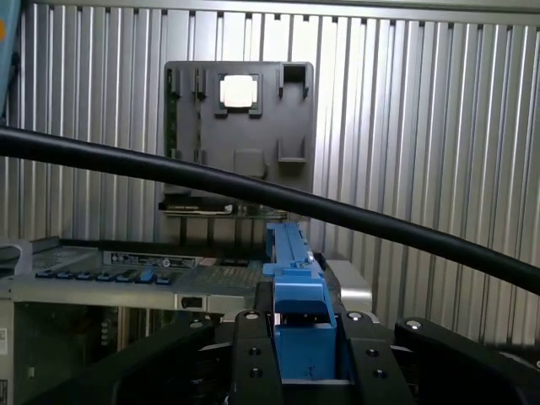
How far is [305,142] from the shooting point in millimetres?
430

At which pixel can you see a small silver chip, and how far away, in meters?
(238, 90), 0.443 meters

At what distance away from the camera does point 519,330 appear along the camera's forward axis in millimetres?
471

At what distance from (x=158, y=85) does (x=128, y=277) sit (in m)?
0.273

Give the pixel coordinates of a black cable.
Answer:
(338,215)

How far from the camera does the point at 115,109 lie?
46.6 cm

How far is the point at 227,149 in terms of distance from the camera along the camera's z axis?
1.513ft

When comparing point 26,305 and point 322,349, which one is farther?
point 26,305

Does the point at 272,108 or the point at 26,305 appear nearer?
the point at 26,305

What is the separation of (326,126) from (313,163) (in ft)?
0.180

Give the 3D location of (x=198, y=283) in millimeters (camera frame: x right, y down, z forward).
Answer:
(-73, 80, 342)

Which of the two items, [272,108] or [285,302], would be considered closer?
[285,302]

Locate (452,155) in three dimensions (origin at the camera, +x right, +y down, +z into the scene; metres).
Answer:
(0.257, -0.071, 0.463)

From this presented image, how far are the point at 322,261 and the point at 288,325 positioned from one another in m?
0.324

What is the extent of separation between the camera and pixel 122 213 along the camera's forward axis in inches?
18.65

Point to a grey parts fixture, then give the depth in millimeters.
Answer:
(240, 127), 459 millimeters

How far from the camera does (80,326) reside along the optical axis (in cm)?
40.6

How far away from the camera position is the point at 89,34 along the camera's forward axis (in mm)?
460

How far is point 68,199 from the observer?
18.64 inches

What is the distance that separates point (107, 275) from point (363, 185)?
0.339 m
